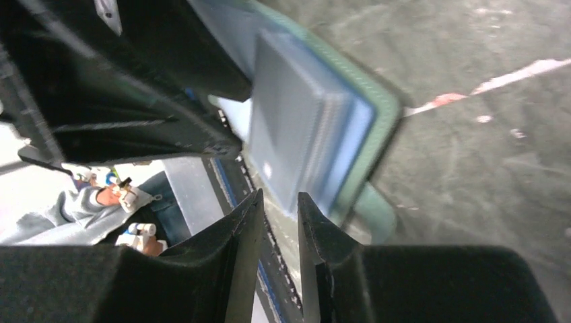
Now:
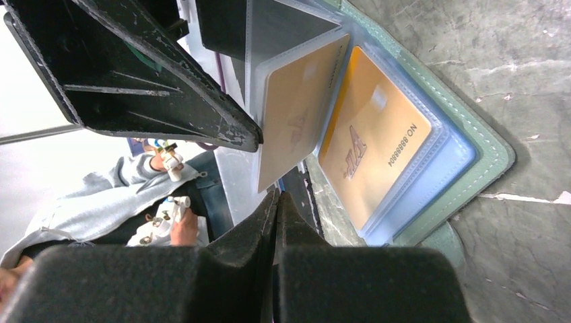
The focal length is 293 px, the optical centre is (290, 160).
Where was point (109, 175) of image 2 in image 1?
[49, 214]
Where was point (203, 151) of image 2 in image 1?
[156, 173]
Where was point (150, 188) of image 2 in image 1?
[100, 221]
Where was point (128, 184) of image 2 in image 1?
[73, 220]
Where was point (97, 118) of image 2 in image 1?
moved
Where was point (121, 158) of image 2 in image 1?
[62, 193]
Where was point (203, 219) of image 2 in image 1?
[164, 242]
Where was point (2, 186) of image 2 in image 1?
out of view
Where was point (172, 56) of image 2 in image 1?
moved
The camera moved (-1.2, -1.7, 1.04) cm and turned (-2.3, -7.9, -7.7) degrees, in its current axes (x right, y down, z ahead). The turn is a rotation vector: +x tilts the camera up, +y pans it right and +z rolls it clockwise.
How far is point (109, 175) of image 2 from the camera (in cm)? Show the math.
In image 1: (49, 214)
Lens distortion: small
Without the rotation = (49, 214) rotated by (2.3, 7.9, 7.7) degrees = (107, 170)
Parallax in y = 170 - 175 = -5 px, too small to triangulate
Estimated depth: about 102.3 cm
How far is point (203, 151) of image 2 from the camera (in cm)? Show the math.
In image 1: (156, 173)
Lens distortion: small
Without the rotation = (156, 173) rotated by (2.3, 7.9, 7.7) degrees = (202, 146)
Parallax in y = 146 - 151 = -5 px, too small to triangulate
Estimated depth: about 114.7 cm
